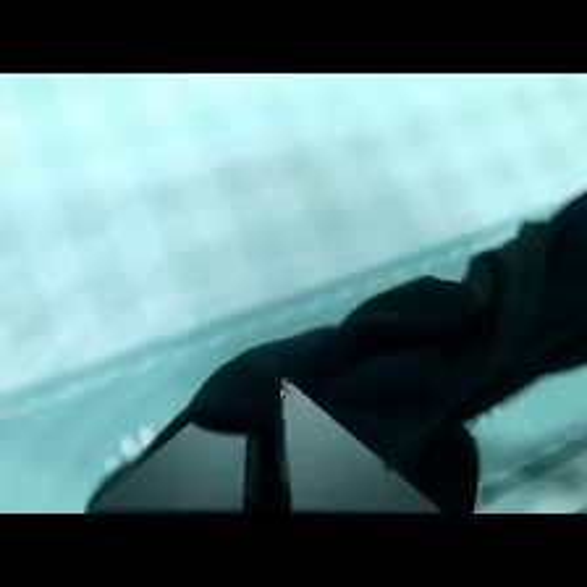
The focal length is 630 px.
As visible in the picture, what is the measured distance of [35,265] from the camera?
0.57m

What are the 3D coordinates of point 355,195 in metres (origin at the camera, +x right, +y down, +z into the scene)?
(0.088, -0.116, 0.675)

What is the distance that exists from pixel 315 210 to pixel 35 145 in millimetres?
285

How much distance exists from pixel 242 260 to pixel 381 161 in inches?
8.06

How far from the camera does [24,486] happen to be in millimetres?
506

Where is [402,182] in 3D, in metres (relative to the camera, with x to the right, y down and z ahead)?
(0.142, -0.134, 0.696)

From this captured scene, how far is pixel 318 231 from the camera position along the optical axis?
25.63 inches

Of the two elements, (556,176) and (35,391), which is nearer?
(35,391)

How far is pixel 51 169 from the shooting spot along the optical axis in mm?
605

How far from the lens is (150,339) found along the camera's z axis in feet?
1.88

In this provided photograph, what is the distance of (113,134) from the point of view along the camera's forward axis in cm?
63.4

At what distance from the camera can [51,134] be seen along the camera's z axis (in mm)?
618

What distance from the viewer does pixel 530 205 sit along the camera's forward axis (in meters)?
0.73

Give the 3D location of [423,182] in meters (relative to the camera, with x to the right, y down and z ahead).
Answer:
(0.167, -0.136, 0.702)

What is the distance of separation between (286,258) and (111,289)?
0.17 meters

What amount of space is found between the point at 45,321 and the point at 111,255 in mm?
85

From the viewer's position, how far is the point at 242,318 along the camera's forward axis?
60.1cm

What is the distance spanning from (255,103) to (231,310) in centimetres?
24.1

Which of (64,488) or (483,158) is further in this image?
(483,158)

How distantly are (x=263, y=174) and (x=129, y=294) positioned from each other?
0.19 metres
